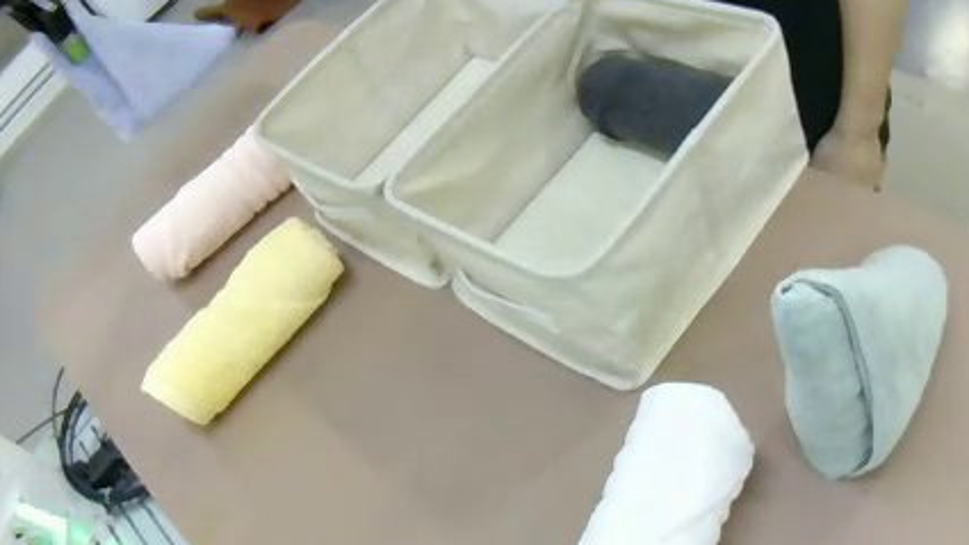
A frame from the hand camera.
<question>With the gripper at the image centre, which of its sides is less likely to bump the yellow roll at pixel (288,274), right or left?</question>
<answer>right</answer>
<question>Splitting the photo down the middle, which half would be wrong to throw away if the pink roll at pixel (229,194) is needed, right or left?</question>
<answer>left</answer>
